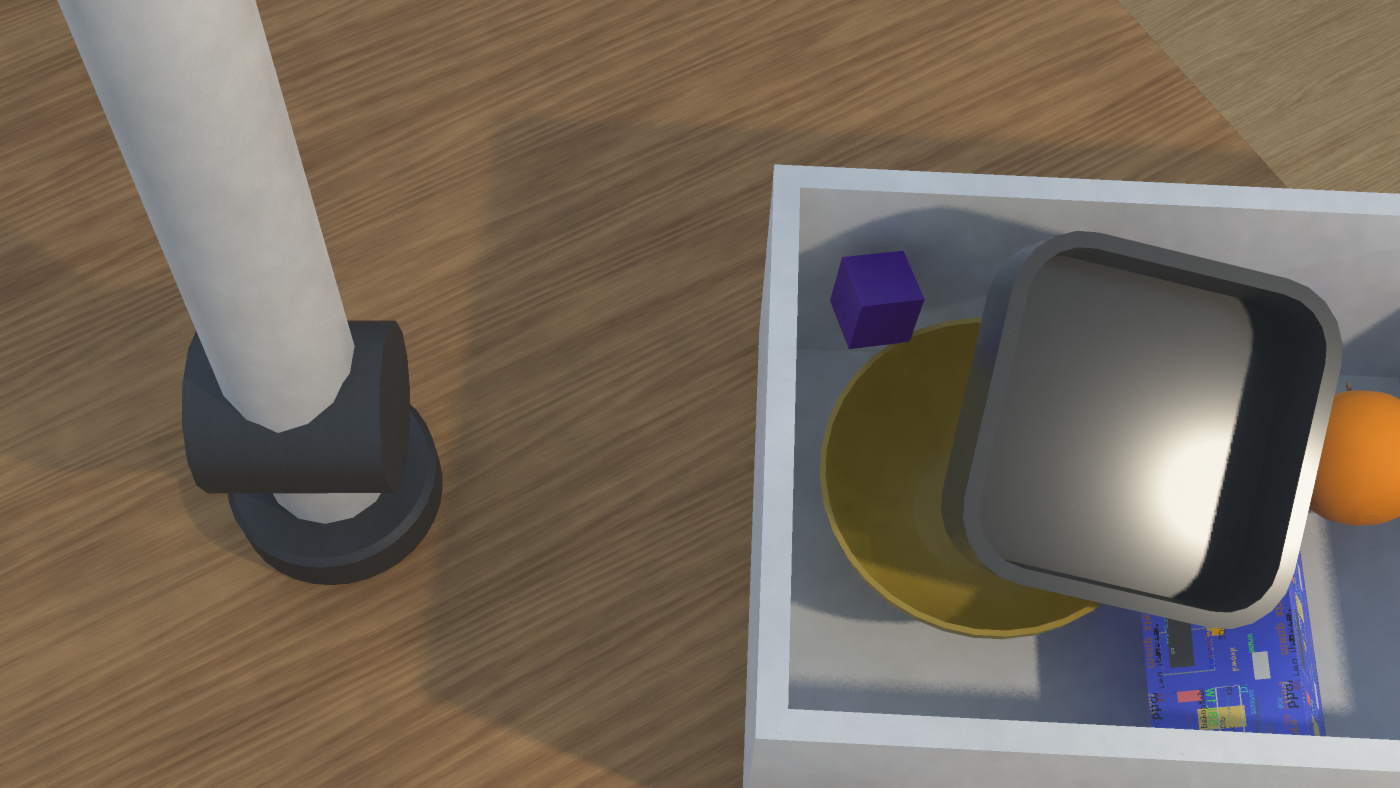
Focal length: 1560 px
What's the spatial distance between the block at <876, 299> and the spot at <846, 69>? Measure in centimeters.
29.5 cm
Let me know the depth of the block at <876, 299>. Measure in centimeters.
80.7 cm
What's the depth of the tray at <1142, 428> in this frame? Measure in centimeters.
77.2 cm
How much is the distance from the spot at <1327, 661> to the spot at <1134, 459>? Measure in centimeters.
19.2 cm
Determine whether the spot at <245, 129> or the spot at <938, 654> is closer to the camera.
the spot at <245, 129>
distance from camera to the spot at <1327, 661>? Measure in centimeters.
85.6 cm
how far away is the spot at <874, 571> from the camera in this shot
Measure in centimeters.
82.4 cm
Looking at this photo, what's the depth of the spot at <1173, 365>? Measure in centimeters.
77.3 cm
